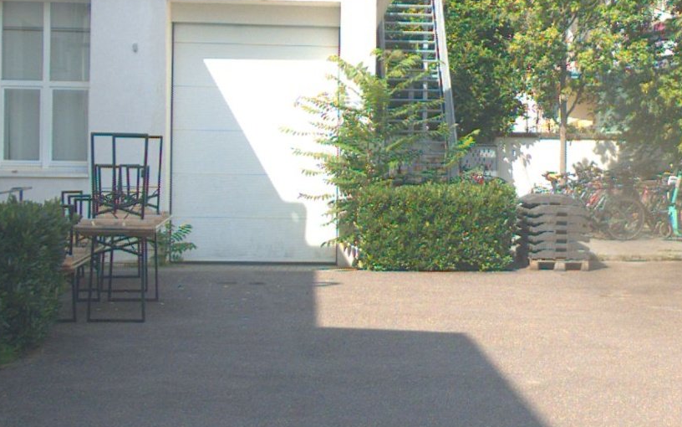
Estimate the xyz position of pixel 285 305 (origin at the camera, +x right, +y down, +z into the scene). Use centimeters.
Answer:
(-54, 85, 1342)

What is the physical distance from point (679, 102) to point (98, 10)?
41.8 ft

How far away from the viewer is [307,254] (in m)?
20.3

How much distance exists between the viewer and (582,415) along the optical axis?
25.9 feet

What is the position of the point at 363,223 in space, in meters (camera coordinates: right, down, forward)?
(0.31, 0.13, 17.91)

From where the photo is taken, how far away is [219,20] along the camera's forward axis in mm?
19953

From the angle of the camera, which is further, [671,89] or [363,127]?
[671,89]

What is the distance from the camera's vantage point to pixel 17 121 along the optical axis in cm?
2012

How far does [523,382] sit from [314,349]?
1.92 meters

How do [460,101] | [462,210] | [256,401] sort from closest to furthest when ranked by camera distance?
1. [256,401]
2. [462,210]
3. [460,101]

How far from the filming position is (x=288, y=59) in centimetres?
2011

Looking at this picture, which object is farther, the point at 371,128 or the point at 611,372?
the point at 371,128

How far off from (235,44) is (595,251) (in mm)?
6056

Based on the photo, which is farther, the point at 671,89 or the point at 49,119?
the point at 671,89

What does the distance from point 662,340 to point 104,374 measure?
15.0 ft

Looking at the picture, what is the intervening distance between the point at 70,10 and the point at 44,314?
35.0ft

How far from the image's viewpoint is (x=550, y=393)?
8.45 metres

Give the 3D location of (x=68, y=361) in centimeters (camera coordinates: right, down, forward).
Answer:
(-188, 97, 969)

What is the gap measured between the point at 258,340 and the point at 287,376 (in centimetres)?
166

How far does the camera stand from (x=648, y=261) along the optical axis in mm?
19169

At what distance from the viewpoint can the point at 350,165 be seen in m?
18.9

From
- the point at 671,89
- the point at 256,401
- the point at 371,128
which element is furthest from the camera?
the point at 671,89

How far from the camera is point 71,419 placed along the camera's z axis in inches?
299
